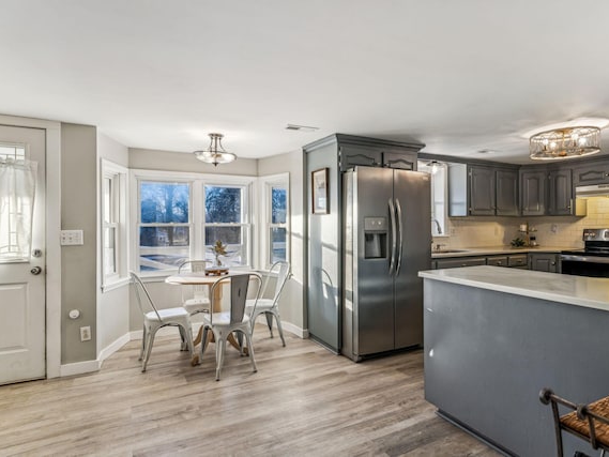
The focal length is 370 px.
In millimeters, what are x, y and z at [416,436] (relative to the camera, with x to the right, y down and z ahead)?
(711, 1313, 2317)

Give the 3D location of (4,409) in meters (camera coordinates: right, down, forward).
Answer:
(-2.18, 1.32, 2.68)

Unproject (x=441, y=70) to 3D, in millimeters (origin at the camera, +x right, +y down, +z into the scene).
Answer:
(796, -919, 2127)

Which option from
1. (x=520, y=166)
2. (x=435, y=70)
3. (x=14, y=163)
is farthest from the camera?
(x=520, y=166)

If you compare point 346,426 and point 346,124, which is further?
point 346,124

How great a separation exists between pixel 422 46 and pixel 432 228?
144 inches

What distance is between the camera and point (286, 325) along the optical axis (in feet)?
15.3

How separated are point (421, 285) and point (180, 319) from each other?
248cm

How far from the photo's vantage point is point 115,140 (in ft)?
12.7

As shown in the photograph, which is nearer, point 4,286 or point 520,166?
point 4,286

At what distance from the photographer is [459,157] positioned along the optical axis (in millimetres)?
4924

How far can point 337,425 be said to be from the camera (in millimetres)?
2448

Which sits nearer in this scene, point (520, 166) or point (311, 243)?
point (311, 243)

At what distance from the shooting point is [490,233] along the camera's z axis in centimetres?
563

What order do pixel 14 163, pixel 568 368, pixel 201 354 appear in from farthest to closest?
pixel 201 354 > pixel 14 163 > pixel 568 368

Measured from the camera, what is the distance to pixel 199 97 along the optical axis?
2582mm

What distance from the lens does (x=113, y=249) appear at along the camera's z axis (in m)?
4.12

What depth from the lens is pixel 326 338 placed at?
12.9ft

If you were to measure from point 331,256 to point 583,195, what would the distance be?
3636mm

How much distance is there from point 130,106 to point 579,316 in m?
3.13

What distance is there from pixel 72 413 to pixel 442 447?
8.23ft

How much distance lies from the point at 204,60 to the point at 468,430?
2738 mm

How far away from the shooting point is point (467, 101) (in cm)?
267
